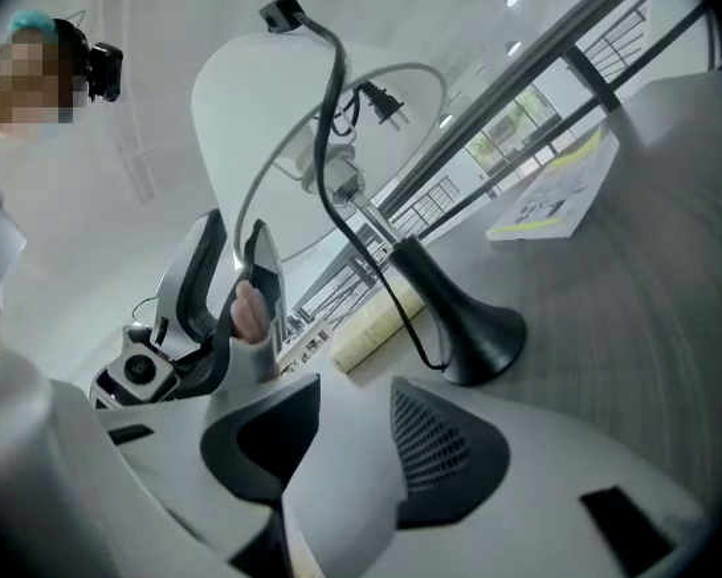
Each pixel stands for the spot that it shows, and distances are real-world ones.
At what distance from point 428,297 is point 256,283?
13.4 cm

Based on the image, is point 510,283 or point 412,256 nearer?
point 412,256

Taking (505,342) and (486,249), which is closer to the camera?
(505,342)

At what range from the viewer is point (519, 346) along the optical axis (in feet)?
0.488

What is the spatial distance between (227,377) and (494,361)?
7.80 inches

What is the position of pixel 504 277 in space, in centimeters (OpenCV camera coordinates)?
(19.4, -1.3, 23.9)

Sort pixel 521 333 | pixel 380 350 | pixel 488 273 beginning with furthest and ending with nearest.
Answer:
pixel 380 350 → pixel 488 273 → pixel 521 333

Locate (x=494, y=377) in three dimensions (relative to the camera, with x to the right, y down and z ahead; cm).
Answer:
(11.7, 7.9, 15.2)

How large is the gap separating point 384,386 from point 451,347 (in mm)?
132

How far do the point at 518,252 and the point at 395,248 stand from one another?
0.221 meters

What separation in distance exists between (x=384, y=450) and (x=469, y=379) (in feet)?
0.357

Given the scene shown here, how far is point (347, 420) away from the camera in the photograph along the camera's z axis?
0.258 meters

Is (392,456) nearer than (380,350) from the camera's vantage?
Yes

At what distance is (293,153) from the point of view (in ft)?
0.421

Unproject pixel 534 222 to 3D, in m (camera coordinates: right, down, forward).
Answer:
(0.257, -0.094, 0.232)

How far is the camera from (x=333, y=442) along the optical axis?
0.238 meters

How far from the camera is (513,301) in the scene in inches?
7.73

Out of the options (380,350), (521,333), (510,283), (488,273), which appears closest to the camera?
(521,333)

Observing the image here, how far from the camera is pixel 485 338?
0.159 m

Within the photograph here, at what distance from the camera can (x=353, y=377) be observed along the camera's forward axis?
36.0cm

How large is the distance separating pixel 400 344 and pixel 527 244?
25.1cm

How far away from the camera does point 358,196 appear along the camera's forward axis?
14.2cm

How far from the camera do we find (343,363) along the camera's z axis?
1.235 ft
